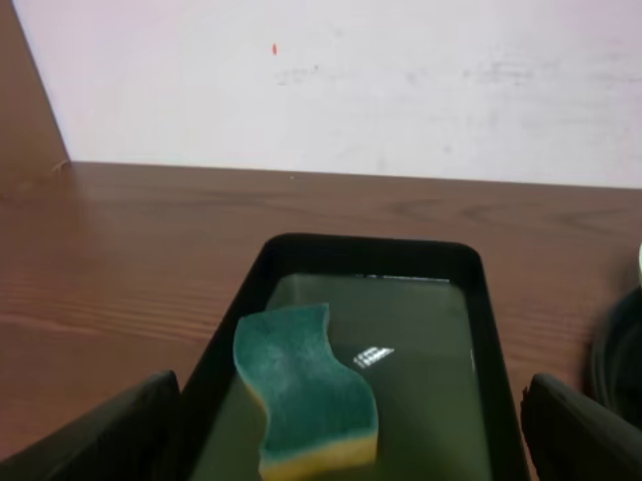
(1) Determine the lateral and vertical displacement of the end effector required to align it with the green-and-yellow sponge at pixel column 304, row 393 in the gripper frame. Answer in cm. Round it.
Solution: left 3 cm / down 12 cm
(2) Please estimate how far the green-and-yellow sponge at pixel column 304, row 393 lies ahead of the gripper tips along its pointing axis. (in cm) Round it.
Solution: approx. 12 cm
